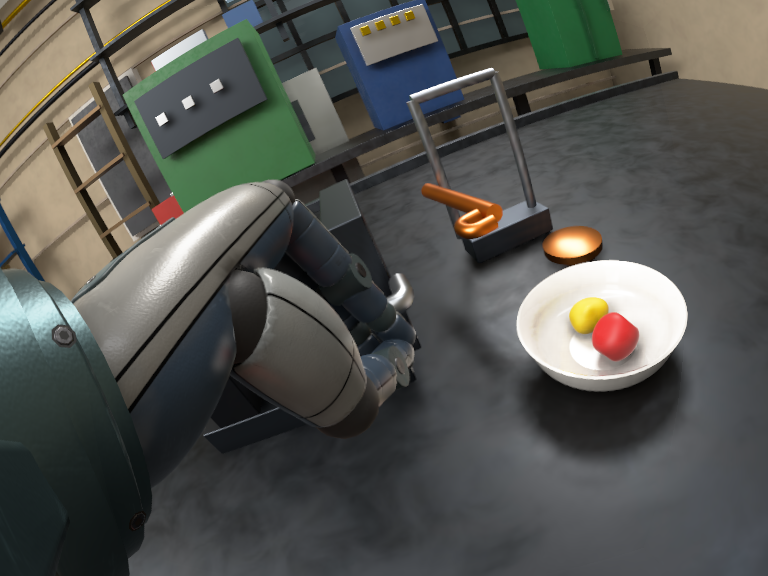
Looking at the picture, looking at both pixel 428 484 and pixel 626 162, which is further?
pixel 626 162

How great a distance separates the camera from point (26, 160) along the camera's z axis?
2507 mm

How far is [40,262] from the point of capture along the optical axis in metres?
3.04

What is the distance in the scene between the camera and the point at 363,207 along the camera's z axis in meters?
1.06

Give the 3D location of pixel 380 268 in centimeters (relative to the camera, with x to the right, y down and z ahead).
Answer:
(-0.3, -1.8, 35.4)

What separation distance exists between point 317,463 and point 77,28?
4.19 meters

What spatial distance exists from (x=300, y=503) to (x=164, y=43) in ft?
11.98

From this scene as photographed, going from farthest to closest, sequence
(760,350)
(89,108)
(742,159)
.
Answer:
1. (89,108)
2. (742,159)
3. (760,350)

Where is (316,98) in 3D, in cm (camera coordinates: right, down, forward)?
(-45.0, -126.3, 232.3)

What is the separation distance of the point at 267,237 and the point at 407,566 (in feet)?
0.91

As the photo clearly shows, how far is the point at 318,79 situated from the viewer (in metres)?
2.27

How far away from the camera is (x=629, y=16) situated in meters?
2.44

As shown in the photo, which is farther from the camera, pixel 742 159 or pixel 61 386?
pixel 742 159

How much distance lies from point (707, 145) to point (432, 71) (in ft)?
5.92

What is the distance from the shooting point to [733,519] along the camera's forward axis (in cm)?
15.4

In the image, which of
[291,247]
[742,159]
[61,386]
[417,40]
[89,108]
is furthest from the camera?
[89,108]

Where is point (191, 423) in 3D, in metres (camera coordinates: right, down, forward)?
(-0.035, 0.024, 0.060)

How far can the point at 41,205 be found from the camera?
110.29 inches

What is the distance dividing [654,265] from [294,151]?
78.53 inches

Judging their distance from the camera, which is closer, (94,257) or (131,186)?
(131,186)

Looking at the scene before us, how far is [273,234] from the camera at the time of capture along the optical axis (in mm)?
101

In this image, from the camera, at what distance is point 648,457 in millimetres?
234

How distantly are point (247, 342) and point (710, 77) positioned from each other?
3.72 m
